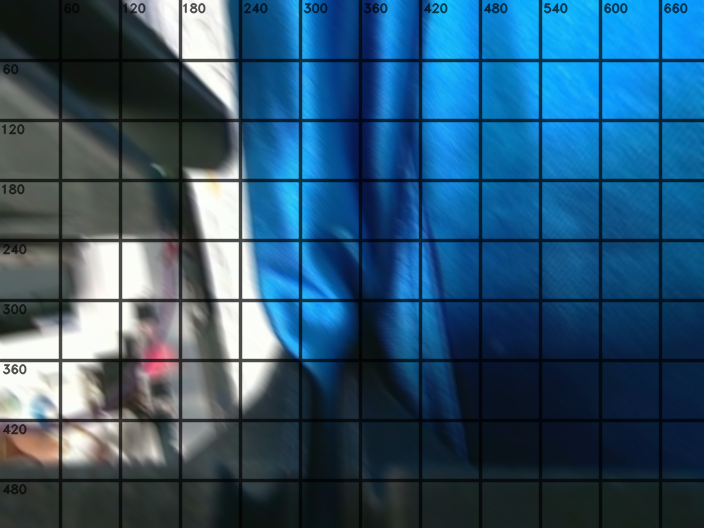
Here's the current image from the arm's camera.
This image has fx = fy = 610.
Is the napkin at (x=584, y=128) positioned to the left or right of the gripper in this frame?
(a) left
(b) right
(b) right
